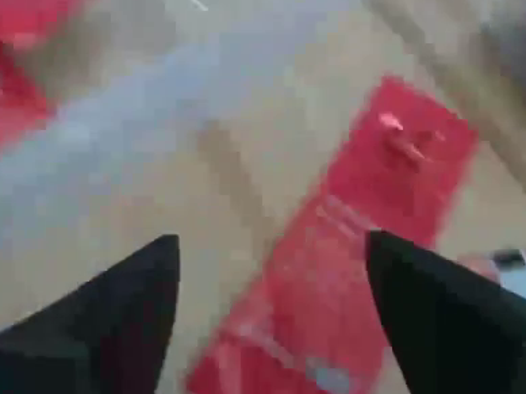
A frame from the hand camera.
**Question:** Tell me which way, left or right, the TCP should go for the red packet seen at (349,225).
(A) right
(B) left
**Answer:** (A)

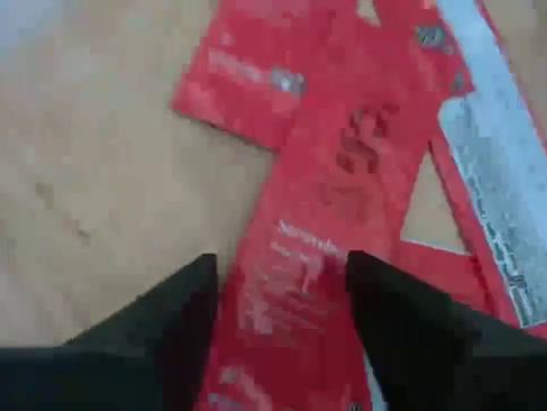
**Question:** Tell me which way, left or right, the TCP should go for the red packet seen at (328,195).
(A) left
(B) right
**Answer:** (B)

